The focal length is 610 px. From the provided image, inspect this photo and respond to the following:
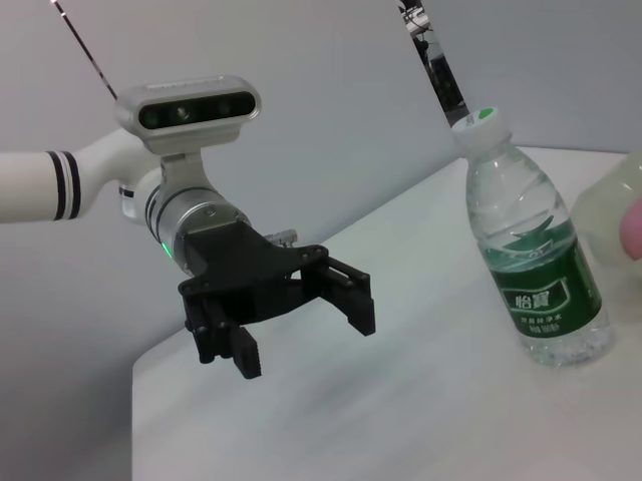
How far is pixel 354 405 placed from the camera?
1.639 ft

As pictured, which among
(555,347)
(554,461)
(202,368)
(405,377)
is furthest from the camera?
(202,368)

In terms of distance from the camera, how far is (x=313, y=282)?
14.44 inches

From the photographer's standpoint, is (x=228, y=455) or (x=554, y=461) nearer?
(x=554, y=461)

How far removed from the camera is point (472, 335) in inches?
19.93

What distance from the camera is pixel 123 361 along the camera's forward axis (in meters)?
0.839

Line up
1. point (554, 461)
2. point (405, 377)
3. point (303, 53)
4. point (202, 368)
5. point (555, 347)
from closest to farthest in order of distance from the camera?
point (554, 461) < point (555, 347) < point (405, 377) < point (202, 368) < point (303, 53)

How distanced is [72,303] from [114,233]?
0.343 ft

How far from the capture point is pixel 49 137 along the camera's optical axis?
2.501ft

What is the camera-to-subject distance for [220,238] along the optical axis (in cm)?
38.5

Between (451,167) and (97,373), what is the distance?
585 millimetres

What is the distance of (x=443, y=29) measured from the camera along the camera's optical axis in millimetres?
862

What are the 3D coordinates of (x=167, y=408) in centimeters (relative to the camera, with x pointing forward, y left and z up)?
(66.0, 17.4, -18.0)

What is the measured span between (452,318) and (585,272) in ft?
0.538

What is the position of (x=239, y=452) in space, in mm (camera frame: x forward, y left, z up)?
(519, 75, -179)

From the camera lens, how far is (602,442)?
0.352m

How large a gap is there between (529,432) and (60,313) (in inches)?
24.73

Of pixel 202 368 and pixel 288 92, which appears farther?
pixel 288 92

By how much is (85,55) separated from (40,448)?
0.520 m

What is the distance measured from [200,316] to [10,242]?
0.540 metres

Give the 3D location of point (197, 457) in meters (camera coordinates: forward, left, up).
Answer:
(0.544, 0.116, -0.192)

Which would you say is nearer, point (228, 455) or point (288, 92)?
point (228, 455)

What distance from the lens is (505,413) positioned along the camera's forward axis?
409 mm
